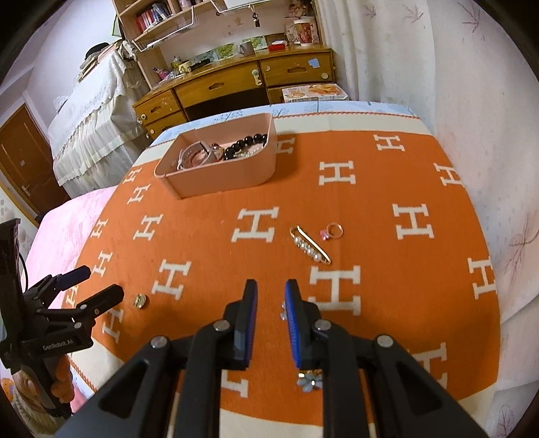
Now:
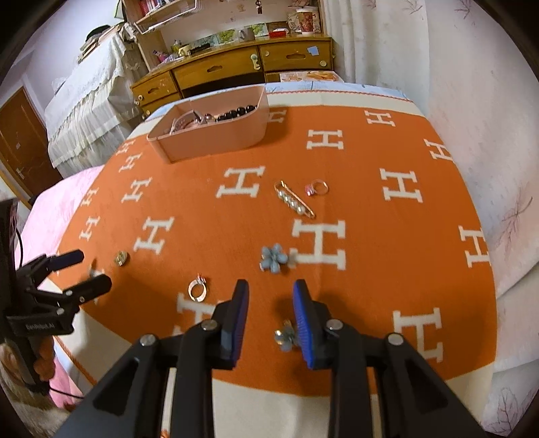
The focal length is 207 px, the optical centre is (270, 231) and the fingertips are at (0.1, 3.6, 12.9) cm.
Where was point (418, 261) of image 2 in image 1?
[428, 300]
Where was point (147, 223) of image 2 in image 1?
[163, 266]
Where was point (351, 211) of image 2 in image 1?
[365, 254]
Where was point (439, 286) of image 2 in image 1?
[446, 321]
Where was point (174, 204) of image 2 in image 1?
[189, 246]
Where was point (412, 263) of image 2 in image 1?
[422, 303]
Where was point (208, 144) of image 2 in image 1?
[219, 181]
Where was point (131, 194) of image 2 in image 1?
[142, 231]
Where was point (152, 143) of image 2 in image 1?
[160, 179]
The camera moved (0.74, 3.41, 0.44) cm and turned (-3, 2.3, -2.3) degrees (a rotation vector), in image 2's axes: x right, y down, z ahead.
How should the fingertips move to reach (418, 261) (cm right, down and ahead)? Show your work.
Same point in image 1: (428, 300)
Lens distortion: too large to triangulate
Estimated depth ≈ 14.0 cm
Right of the camera ≈ 12.5 cm
Down from the camera ≈ 2.5 cm
From the fingertips = (right, down, depth) − fingertips = (12.5, 2.5, 14.0) − (0.1, 3.6, 12.9) = (12.4, -1.1, 1.1) cm
Would closing now pinch that exact spot? no
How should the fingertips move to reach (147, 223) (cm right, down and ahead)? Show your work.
Same point in image 1: (163, 266)
Lens distortion: too large to triangulate
Estimated depth ≈ 21.4 cm
Right of the camera ≈ -14.6 cm
Down from the camera ≈ -1.0 cm
From the fingertips = (right, down, depth) − fingertips = (-14.6, -1.0, 21.4) − (0.1, 3.6, 12.9) = (-14.7, -4.6, 8.5) cm
Would closing now pinch that exact spot? no
